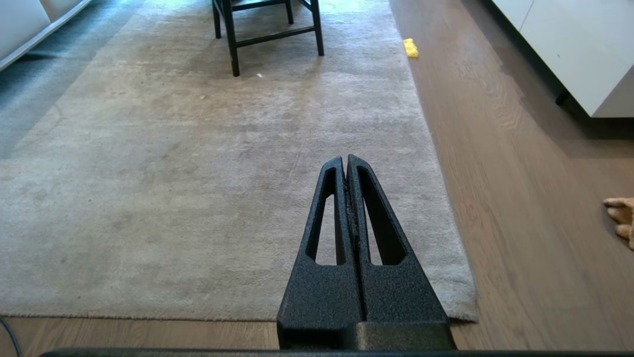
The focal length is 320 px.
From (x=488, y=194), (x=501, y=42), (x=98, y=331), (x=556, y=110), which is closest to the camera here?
(x=98, y=331)

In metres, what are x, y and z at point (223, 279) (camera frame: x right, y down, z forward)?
(-0.228, 0.232, 0.776)

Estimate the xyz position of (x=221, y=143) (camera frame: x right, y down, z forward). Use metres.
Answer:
(-0.321, -0.134, 1.080)

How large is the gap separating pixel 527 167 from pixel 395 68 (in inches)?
26.07

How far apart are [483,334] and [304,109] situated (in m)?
0.883

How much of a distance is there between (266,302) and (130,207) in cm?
49.6

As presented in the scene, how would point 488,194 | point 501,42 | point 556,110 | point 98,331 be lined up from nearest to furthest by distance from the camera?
point 98,331
point 488,194
point 556,110
point 501,42

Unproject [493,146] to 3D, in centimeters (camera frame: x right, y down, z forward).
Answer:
(58.3, -12.1, 106.5)

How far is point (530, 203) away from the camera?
0.911 meters

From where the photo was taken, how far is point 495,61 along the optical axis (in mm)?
1412

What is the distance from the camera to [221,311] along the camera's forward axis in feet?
2.392

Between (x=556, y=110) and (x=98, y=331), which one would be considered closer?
(x=98, y=331)

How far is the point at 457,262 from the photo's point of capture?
78.2cm

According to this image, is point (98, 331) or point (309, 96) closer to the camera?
point (98, 331)

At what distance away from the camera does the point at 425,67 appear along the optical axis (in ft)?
4.545

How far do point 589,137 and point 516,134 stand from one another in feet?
0.796

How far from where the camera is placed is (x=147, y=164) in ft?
3.344

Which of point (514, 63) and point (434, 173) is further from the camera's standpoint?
point (514, 63)

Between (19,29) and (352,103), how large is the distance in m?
1.318

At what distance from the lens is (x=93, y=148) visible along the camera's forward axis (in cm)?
107.2

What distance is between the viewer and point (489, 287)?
756 millimetres

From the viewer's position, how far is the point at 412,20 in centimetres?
168.5

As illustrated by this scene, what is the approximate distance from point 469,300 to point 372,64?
40.75 inches
